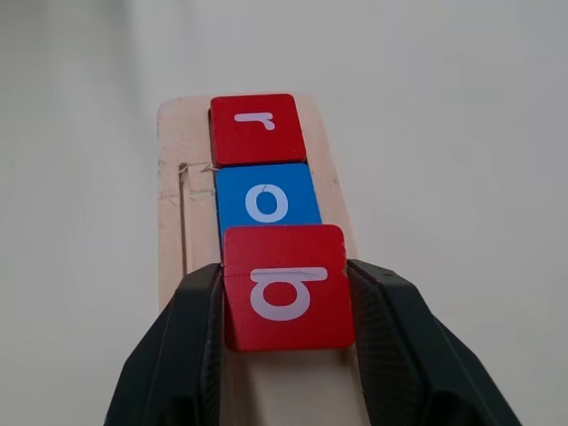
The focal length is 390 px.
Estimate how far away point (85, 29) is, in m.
0.175
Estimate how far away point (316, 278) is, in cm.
9.8
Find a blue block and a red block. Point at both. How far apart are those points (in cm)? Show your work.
Blue block: at (264, 196), depth ≈ 12.6 cm
Red block: at (286, 285), depth ≈ 9.7 cm
Gap across the image ≈ 2.6 cm
Depth gap = 12.6 - 9.7 = 2.9 cm
Distance = sqrt(gap across the image^2 + depth gap^2) = sqrt(2.6^2 + 2.9^2) = 3.9 cm
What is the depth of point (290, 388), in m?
0.105
